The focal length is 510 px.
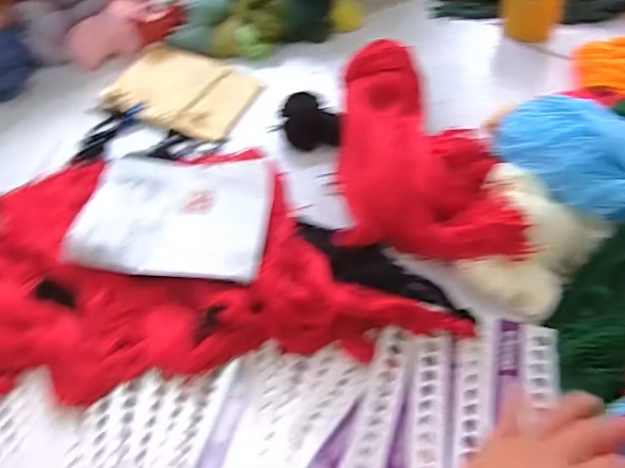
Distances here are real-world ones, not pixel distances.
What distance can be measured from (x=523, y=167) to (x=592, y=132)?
2.93 inches

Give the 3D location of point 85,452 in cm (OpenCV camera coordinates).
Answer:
(-20.0, 18.8, 47.4)

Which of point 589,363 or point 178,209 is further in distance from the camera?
point 178,209

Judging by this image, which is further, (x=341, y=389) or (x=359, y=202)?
(x=359, y=202)

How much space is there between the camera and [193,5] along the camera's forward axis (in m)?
0.80

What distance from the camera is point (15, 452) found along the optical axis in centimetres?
47.6

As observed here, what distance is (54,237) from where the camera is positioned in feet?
1.91

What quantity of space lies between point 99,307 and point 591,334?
473mm

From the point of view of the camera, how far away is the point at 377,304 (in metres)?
0.51

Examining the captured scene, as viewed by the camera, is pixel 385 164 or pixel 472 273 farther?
pixel 385 164

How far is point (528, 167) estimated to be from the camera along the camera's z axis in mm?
539

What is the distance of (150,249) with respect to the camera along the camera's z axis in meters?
0.56

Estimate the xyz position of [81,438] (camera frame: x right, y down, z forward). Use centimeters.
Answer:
(-20.7, 17.9, 48.0)

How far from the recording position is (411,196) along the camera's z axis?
22.86 inches

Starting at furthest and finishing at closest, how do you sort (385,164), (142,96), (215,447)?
(142,96), (385,164), (215,447)

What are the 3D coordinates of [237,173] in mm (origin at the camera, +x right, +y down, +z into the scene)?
(-89, -74, 603)

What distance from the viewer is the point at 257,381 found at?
50.2 cm

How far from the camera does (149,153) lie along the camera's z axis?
67.3 centimetres

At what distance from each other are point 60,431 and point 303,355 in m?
0.23

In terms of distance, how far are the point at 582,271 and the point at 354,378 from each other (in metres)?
0.25

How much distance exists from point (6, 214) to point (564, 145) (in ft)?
2.09

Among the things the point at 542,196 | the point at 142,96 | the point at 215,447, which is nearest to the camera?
the point at 215,447

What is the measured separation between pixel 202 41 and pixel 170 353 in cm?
50.8
